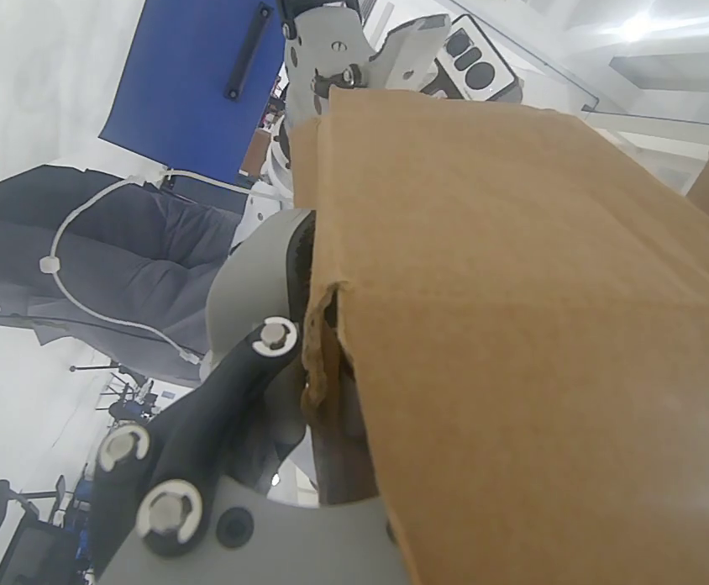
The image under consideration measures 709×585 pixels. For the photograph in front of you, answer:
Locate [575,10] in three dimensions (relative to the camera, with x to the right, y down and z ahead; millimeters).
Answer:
(3036, -3810, 5131)

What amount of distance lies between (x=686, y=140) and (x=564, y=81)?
6.556 feet

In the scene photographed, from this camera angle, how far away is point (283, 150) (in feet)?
0.911

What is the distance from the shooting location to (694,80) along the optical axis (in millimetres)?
4295

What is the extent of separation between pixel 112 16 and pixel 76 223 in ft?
1.689

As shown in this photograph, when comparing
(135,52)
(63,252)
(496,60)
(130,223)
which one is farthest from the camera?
(130,223)

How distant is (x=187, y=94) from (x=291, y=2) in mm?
393

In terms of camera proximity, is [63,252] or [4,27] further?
[63,252]

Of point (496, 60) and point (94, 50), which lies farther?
point (94, 50)

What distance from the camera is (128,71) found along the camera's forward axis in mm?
474

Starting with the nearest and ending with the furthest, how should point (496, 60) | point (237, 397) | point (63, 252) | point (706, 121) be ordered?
point (237, 397) → point (496, 60) → point (63, 252) → point (706, 121)

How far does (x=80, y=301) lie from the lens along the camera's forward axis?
706 millimetres

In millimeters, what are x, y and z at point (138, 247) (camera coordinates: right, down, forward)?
(-453, -92, 805)

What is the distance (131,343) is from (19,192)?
0.373 metres

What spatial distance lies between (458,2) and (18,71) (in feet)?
20.869

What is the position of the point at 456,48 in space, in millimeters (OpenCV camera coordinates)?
(68, -161, 254)

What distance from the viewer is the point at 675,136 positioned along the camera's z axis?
4.456m

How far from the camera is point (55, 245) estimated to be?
677 mm

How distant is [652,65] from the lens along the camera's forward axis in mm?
4616

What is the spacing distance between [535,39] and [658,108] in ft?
6.010

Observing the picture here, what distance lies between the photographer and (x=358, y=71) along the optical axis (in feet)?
0.694

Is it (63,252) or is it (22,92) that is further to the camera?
(63,252)

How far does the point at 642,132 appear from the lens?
4860 mm
